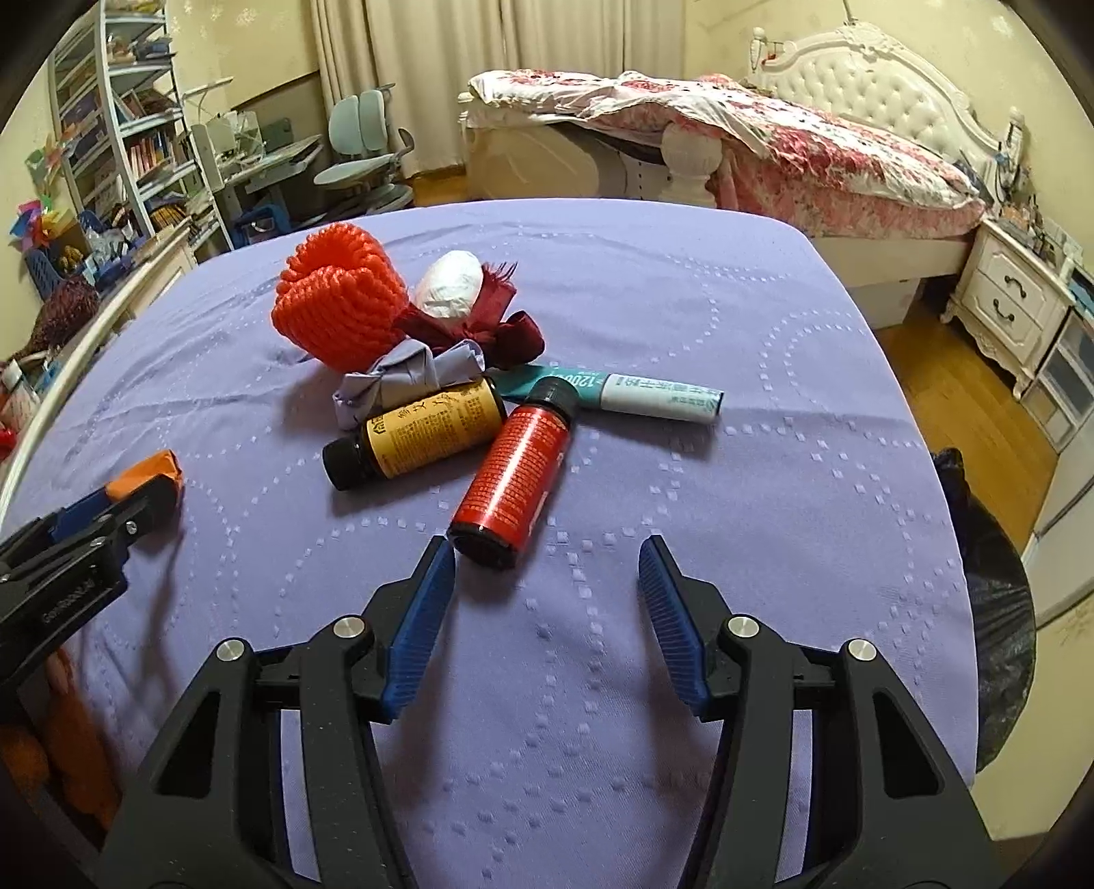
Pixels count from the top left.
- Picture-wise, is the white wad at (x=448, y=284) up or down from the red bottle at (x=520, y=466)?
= up
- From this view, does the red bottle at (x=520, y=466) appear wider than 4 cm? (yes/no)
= No
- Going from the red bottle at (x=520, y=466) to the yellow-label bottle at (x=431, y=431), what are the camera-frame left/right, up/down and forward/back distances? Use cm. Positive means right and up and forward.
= [-3.3, 1.1, 1.4]
